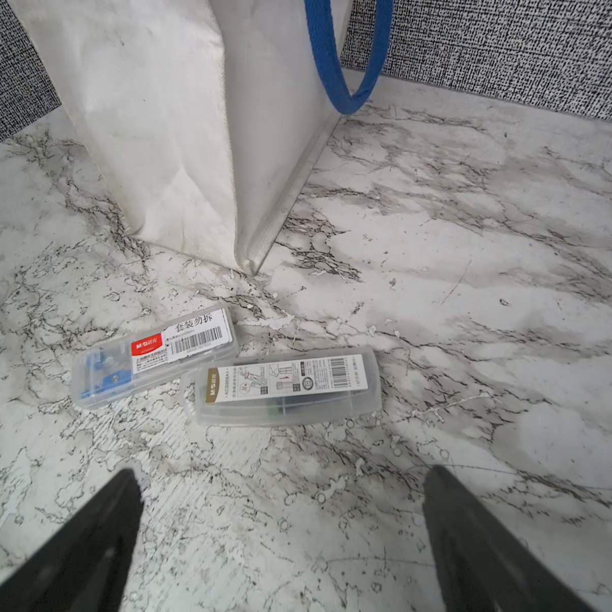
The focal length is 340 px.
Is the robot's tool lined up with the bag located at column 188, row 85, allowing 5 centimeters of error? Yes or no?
no
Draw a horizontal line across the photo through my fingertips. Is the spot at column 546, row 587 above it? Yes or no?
no
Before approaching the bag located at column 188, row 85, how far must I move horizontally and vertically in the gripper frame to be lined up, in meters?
0.061 to the left / 0.103 up
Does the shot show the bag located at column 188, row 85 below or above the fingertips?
above
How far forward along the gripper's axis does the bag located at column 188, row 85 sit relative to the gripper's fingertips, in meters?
0.190
